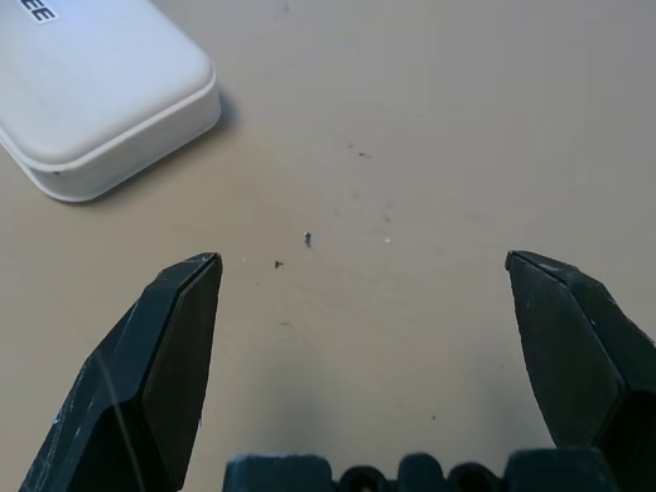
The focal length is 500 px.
1. Checking: how far is point (633, 467) from point (85, 162)? Give it in inches.
Approximately 7.5 in.
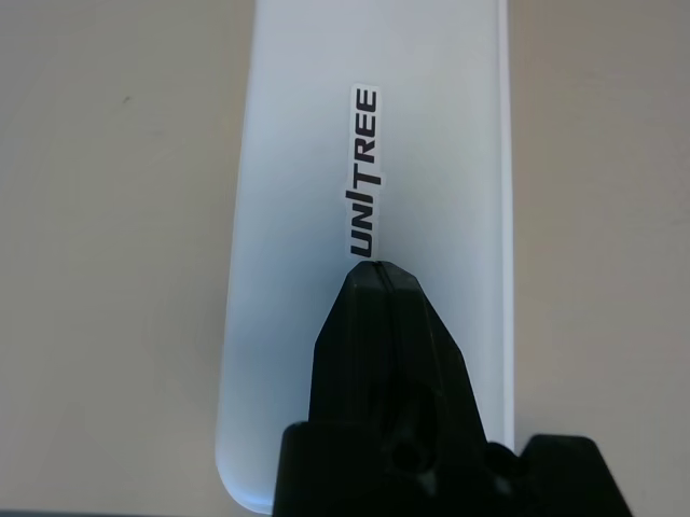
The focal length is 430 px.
2. Checking: how far is point (573, 313) from point (385, 459)? Give it in inches.
Approximately 3.8 in.
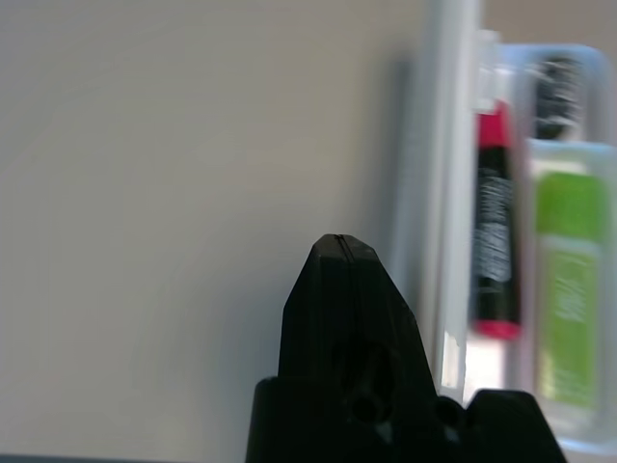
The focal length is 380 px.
3. Checking: how far is point (530, 151) from point (96, 449)? Give it in inches.
Approximately 10.3 in.
